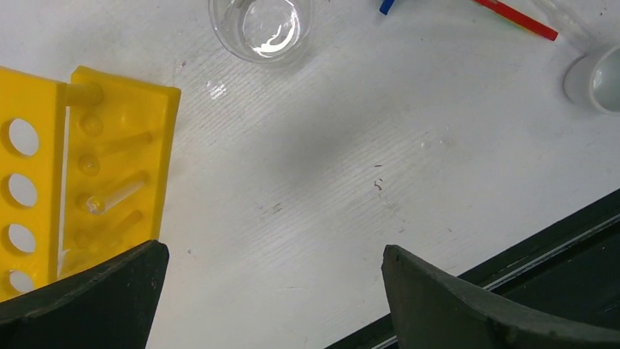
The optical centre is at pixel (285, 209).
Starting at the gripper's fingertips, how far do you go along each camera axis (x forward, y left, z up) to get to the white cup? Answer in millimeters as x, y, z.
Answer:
(105, -230, 108)
